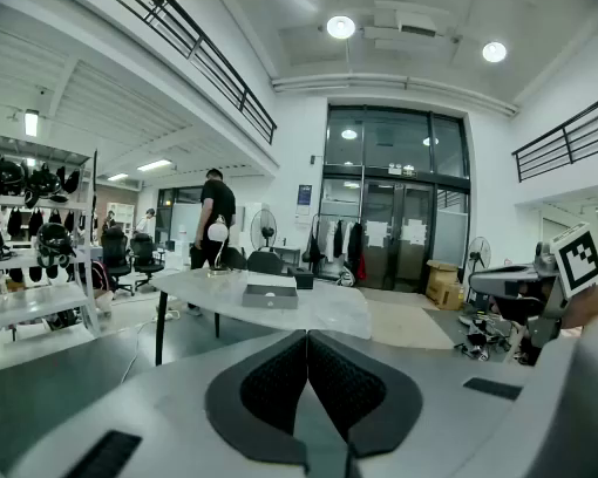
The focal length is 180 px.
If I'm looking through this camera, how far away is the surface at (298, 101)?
383 cm
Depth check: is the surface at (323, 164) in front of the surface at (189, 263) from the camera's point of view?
Yep
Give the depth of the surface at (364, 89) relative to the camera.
338 cm
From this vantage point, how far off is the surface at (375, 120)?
369 cm
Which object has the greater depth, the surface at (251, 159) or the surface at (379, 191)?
The surface at (379, 191)
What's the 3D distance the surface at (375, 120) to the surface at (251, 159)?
314 cm
